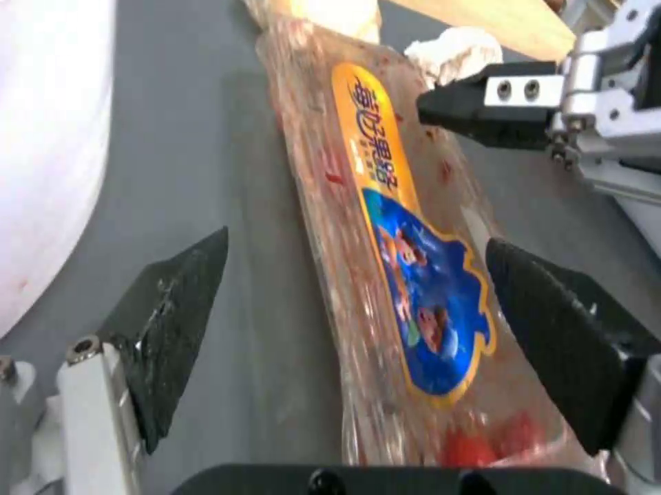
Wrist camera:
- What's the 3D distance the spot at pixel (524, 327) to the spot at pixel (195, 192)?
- 5.2 in.
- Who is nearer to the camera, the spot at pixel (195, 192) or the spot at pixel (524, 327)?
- The spot at pixel (524, 327).
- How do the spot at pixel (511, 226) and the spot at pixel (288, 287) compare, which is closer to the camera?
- The spot at pixel (288, 287).
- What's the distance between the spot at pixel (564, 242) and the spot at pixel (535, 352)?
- 7.3 in.
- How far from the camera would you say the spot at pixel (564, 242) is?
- 9.6 in.
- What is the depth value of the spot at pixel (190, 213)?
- 5.6 in.
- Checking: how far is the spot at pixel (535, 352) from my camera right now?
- 3.9 in.
